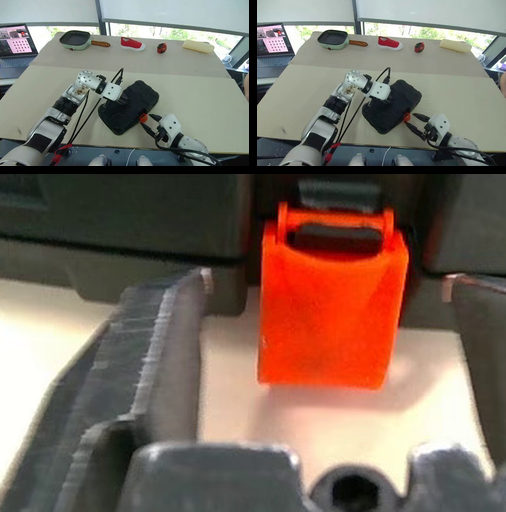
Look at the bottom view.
Edge to edge, the small orange latch @ [328, 295] spans 0.03 meters.
Relative to the camera, the small orange latch @ [328, 295] sits at a depth of 0.12 meters.
